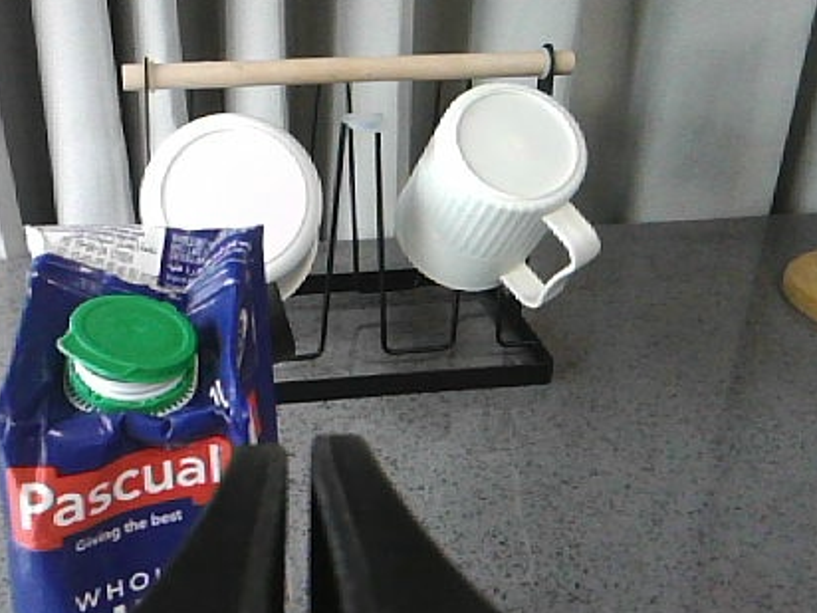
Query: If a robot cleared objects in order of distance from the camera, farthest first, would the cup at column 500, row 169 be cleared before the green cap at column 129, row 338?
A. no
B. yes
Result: B
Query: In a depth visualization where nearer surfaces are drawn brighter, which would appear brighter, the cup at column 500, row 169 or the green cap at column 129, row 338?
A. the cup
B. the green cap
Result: B
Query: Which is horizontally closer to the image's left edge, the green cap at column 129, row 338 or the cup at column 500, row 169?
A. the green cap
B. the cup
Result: A
